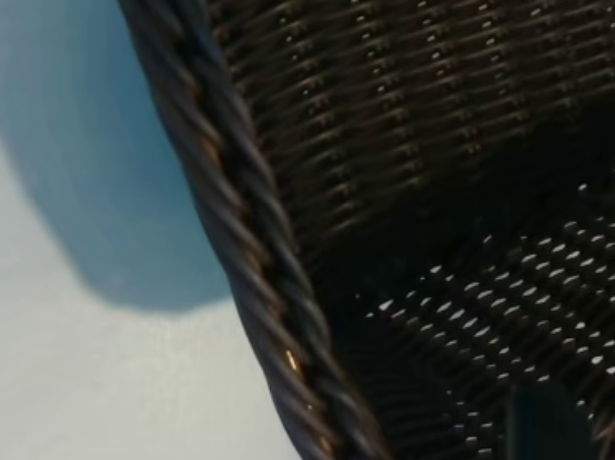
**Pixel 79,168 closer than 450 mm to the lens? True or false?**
True

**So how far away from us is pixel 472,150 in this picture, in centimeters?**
30 cm

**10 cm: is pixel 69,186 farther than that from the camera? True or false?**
True

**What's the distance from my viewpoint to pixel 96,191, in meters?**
0.25 m

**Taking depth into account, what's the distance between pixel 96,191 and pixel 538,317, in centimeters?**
14 cm

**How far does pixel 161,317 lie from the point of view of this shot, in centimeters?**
27 cm

